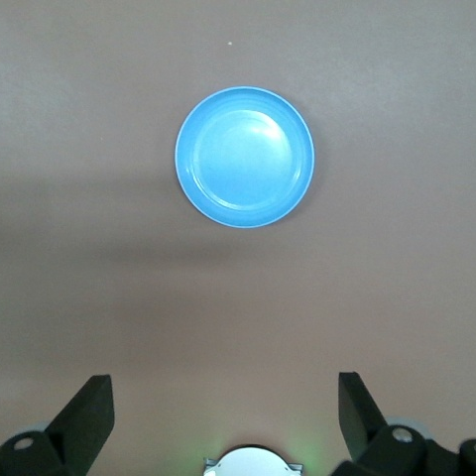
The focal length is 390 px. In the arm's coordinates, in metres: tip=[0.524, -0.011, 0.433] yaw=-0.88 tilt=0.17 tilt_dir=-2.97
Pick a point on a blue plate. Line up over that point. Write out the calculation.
Blue plate: pixel (245, 154)
Spot straight below the gripper: (265, 205)
Error right in the picture ~ -0.028 m
Error up in the picture ~ 0.073 m
Picture right, in the arm's axes = (cos(yaw), sin(yaw)) = (cos(-0.88), sin(-0.88)) = (0.637, -0.771)
Picture up, in the arm's axes = (-sin(yaw), cos(yaw)) = (0.771, 0.637)
Move = error right * picture right + error up * picture up = -0.028 * (0.637, -0.771) + 0.073 * (0.771, 0.637) = (0.038, 0.068) m
Goal = tip + move = (0.524, -0.011) + (0.038, 0.068) = (0.562, 0.057) m
Length of the move = sqrt(0.038**2 + 0.068**2) = 0.078 m
Lined up before moving (within 0.02 m)? 0.078 >= 0.02, so no
